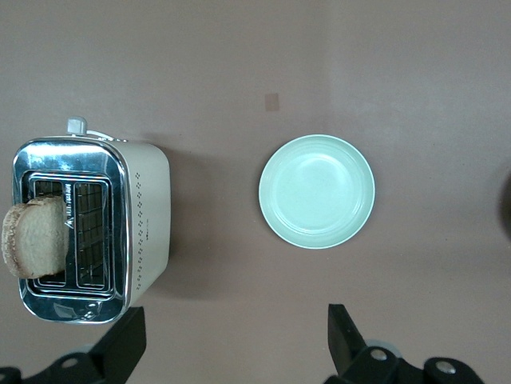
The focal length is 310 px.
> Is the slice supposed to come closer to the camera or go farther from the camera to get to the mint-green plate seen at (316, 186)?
farther
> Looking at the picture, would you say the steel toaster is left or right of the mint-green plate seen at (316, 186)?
left
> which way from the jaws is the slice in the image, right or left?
left
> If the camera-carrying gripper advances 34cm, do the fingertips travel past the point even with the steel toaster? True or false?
True.
